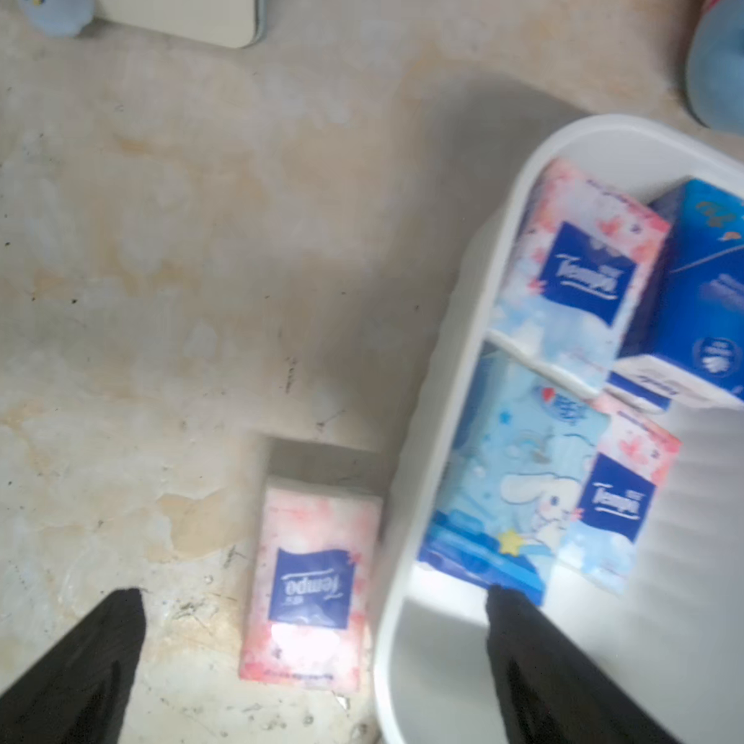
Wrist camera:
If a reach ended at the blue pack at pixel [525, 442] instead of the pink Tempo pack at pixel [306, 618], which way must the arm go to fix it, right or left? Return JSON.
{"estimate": "left"}
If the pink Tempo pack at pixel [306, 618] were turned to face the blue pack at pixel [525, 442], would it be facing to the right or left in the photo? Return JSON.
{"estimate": "right"}
